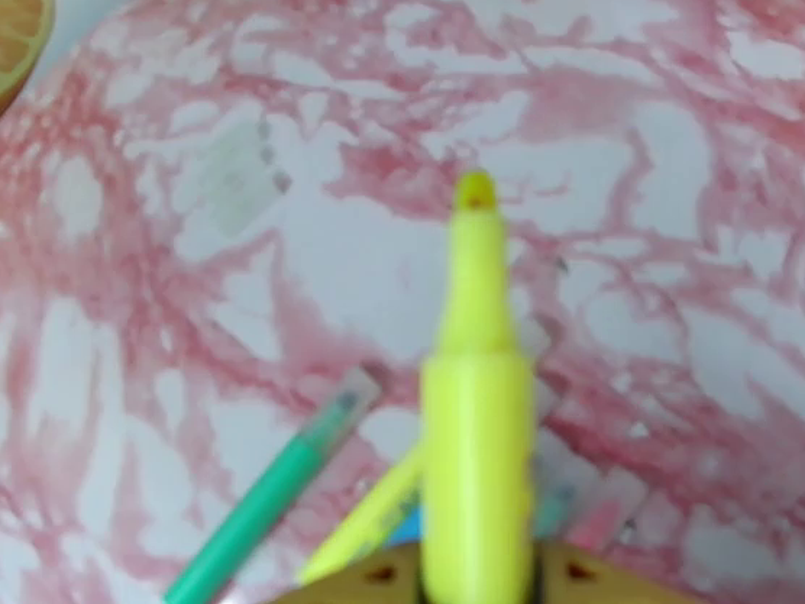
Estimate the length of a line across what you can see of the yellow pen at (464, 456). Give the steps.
Actual size: about 1.4 cm
Edge pixels: (424, 456), (530, 456)
Size in the image = 530 - 424 = 106 px
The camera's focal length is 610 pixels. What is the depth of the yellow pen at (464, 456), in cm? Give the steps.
Distance = focal length * actual size / size in the image = 610 * 1.4 / 106 = 8.1 cm
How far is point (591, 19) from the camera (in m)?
0.314
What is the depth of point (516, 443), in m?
0.077
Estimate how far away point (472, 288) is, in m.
0.083
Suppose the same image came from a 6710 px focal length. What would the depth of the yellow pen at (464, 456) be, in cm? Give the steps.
Distance = focal length * actual size / size in the image = 6710 * 1.4 / 106 = 88.6 cm
